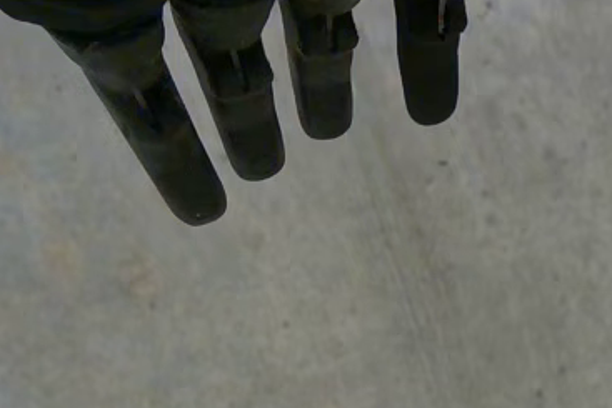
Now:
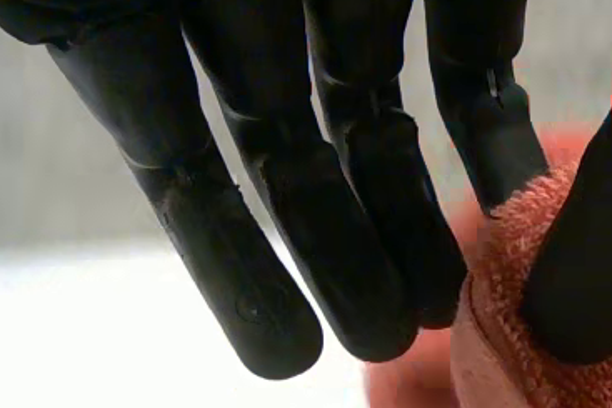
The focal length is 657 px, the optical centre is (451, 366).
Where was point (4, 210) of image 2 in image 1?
out of view
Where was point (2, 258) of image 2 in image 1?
out of view
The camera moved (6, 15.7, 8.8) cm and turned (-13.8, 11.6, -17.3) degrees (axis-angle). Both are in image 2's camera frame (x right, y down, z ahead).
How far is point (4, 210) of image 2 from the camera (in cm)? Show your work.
Same point in image 1: out of view, so can't triangulate
Depth by eye: about 56.3 cm
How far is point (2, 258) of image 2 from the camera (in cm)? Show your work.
Same point in image 1: out of view, so can't triangulate
Depth by eye: about 54.8 cm
